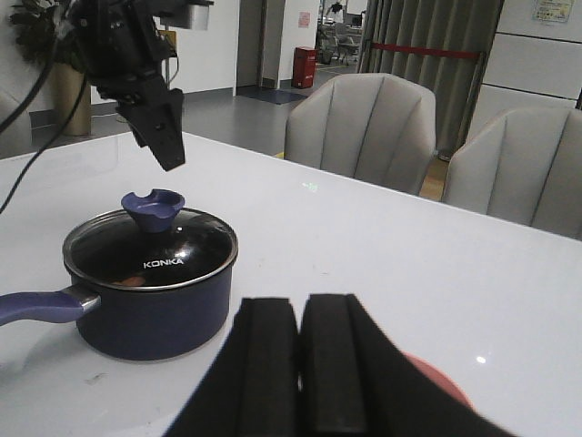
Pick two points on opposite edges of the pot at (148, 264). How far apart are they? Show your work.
Real size ~ 15.2 cm
Edge pixels: (100, 351), (144, 197)
Size in pixels = sqrt((144 - 100)**2 + (351 - 197)**2) = 160 px
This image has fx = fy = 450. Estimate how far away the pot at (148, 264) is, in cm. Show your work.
Distance = focal length * real size / size in pixels = 450 * 15.2 / 160 = 42.8 cm
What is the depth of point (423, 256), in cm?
69.6
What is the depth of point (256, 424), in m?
0.08
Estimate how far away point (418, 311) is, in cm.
56.3
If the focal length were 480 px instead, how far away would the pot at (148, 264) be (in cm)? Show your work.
Distance = focal length * real size / size in pixels = 480 * 15.2 / 160 = 45.6 cm
